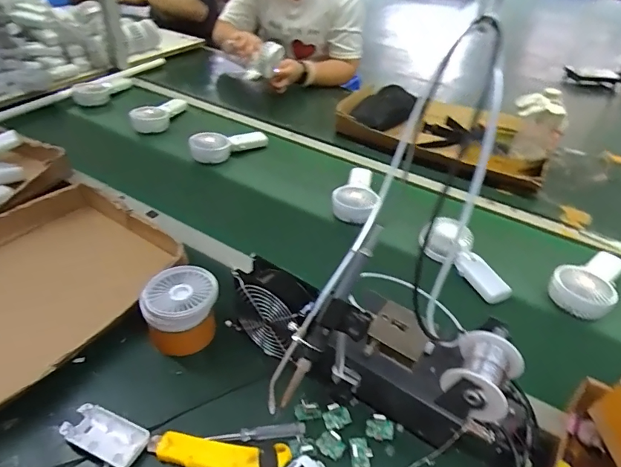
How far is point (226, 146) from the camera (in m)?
0.989
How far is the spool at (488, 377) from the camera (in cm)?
46.1
